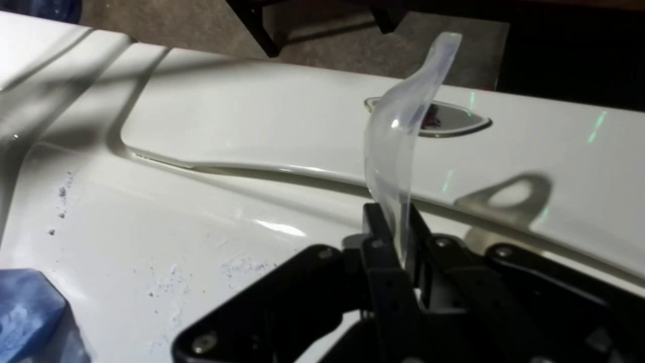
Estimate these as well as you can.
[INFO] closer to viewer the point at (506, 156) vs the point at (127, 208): The point at (506, 156)
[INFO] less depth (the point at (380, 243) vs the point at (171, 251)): The point at (380, 243)
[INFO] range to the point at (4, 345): 27cm
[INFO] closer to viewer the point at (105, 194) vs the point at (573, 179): The point at (573, 179)
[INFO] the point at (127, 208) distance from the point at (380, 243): 25cm
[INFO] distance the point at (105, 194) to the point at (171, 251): 9cm
